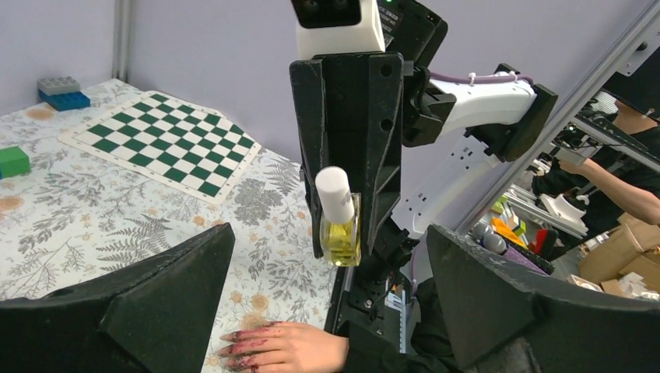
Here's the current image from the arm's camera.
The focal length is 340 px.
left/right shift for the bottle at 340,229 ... right: 7 millimeters
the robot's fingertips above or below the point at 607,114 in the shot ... below
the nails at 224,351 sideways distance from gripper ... left: 145 millimeters
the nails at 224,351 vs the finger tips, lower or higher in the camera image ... lower
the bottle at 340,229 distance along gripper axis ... 17 millimeters
